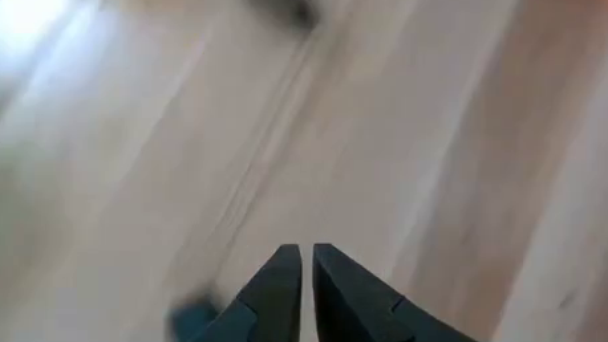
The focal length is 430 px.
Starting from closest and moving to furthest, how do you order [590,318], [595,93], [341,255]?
[341,255] → [590,318] → [595,93]

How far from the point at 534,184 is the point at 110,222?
0.626 ft

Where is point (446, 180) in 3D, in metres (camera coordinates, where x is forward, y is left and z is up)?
(0.192, -0.061, -0.005)

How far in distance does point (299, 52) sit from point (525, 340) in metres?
0.162

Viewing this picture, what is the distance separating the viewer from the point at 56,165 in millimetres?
214

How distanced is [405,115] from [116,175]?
0.143m

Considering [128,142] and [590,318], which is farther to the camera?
[128,142]

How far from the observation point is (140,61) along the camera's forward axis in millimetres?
232

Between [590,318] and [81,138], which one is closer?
[590,318]

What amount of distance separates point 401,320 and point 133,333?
0.153m

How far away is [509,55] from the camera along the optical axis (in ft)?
0.689

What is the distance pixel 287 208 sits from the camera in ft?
0.637

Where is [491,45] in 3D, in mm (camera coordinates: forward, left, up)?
(213, -88, 59)

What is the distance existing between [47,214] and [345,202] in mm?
148

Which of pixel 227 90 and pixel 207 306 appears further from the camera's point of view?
pixel 227 90

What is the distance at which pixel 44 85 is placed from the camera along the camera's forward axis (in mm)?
233

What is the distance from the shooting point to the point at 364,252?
0.184m

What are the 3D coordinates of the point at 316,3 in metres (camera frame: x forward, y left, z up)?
(0.232, -0.006, 0.089)

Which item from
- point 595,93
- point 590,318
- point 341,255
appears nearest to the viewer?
point 341,255

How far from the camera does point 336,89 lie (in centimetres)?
21.3

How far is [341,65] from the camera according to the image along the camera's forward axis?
0.217 metres

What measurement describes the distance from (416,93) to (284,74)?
64 mm

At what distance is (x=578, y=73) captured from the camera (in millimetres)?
203
